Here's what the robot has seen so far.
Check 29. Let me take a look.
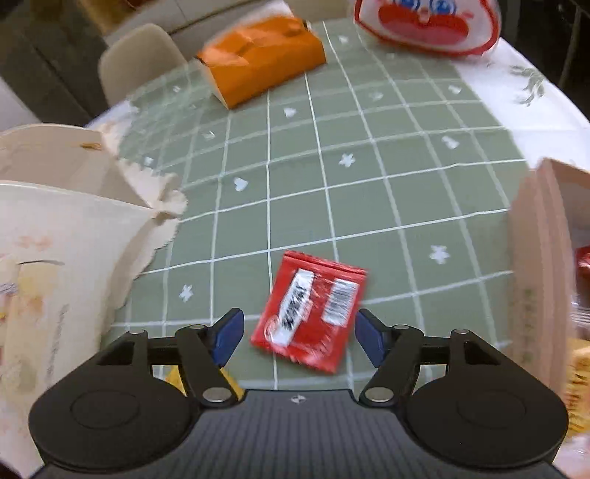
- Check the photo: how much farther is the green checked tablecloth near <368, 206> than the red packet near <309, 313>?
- 3.2 centimetres
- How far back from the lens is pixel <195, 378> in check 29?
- 6.1 centimetres
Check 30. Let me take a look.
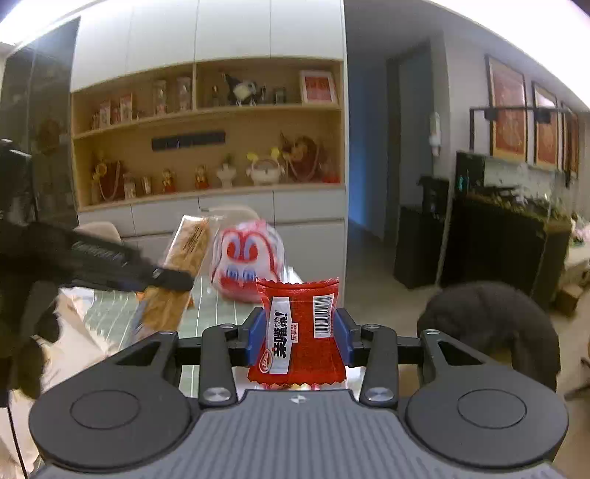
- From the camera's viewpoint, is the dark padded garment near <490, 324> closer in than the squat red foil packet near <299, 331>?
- no
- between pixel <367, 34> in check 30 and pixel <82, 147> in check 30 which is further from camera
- pixel <367, 34> in check 30
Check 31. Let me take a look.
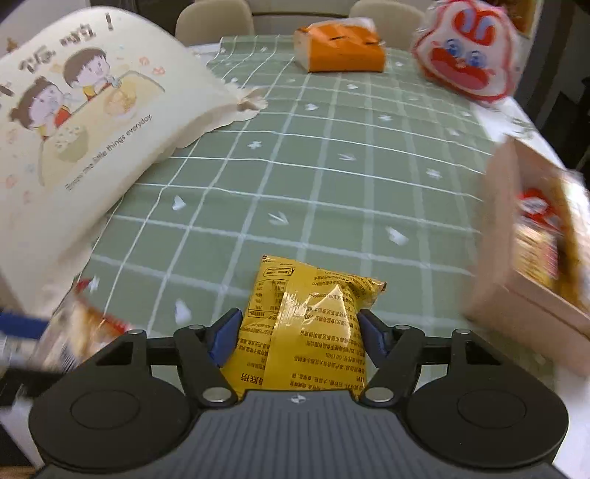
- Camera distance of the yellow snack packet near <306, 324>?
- 11.6 centimetres
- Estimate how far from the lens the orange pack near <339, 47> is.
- 38.0 centimetres
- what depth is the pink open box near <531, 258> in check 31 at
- 16.2 centimetres
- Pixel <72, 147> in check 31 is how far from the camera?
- 18.6 centimetres
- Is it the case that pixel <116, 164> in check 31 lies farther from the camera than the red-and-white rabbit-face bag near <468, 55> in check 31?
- no
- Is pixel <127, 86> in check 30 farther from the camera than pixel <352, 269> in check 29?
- yes
